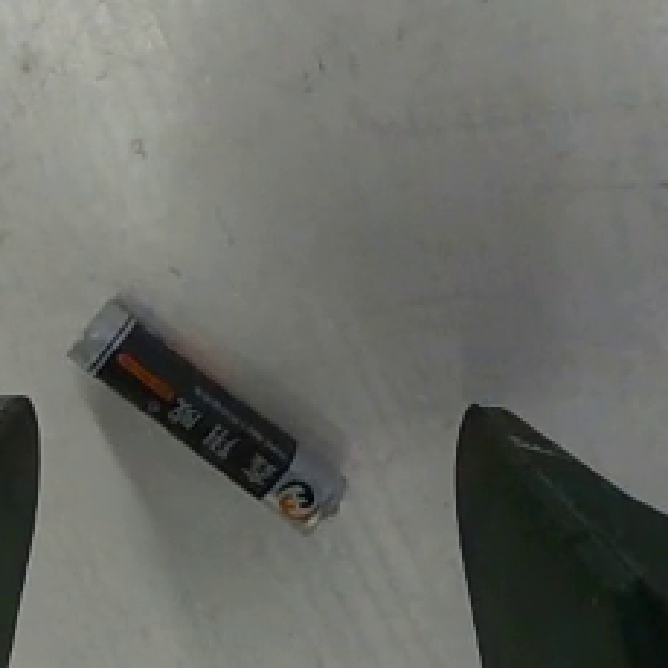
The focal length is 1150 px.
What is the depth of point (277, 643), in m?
0.177
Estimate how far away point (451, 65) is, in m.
0.140
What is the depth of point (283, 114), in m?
0.146
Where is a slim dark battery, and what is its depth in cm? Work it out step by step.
Position in the image: (117, 349)
Endpoints: (88, 325), (329, 512)
Size in pixels = √((329 − 88)² + (512 − 325)²) = 305 px
True size ≈ 4.2 cm
Depth = focal length × true size / size in pixels = 1150 × 4.2 / 305 = 15.8 cm
